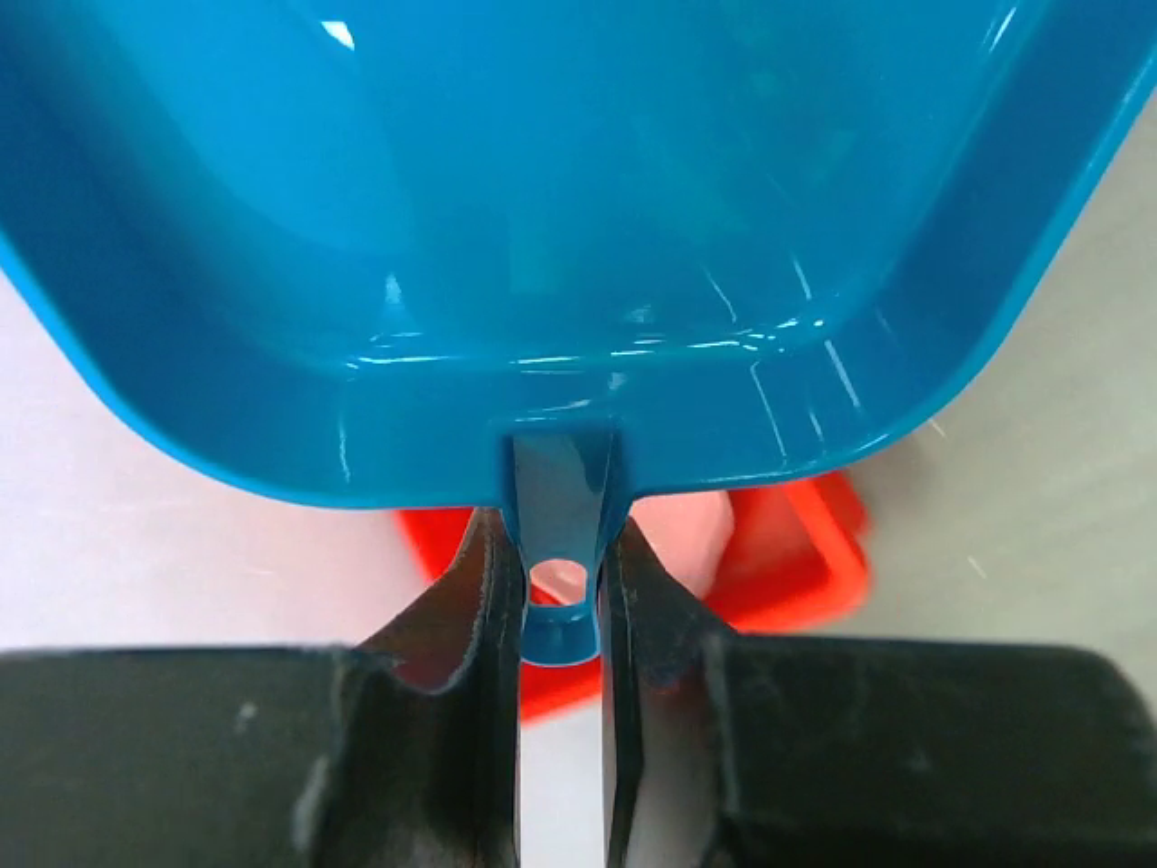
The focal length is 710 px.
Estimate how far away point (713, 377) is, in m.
0.115
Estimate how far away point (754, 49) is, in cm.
8.6
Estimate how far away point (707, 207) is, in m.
0.101
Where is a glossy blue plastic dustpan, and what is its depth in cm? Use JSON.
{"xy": [548, 261], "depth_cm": 10.6}
